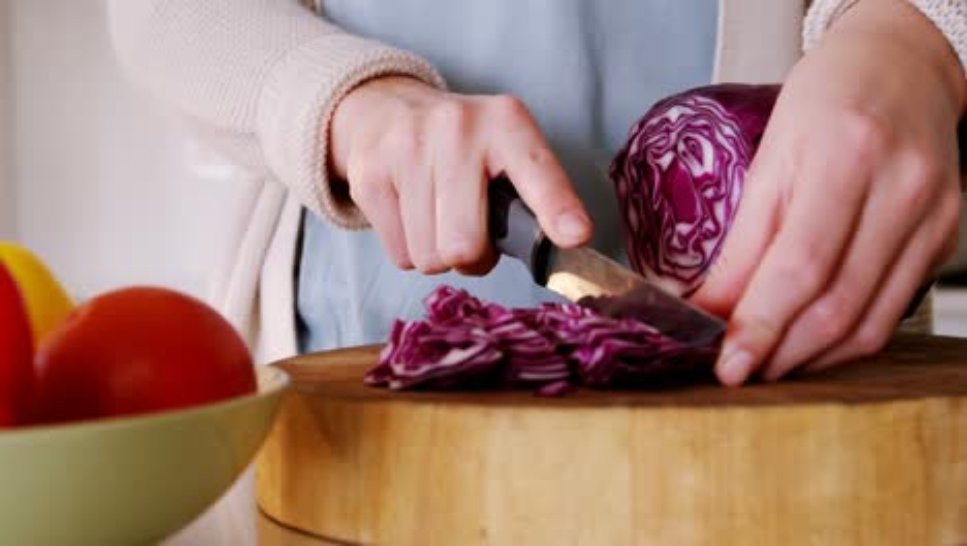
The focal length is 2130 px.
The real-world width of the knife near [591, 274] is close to 2.6 cm.
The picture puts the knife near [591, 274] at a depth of 104.6 cm.
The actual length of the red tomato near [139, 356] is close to 8.4 cm.
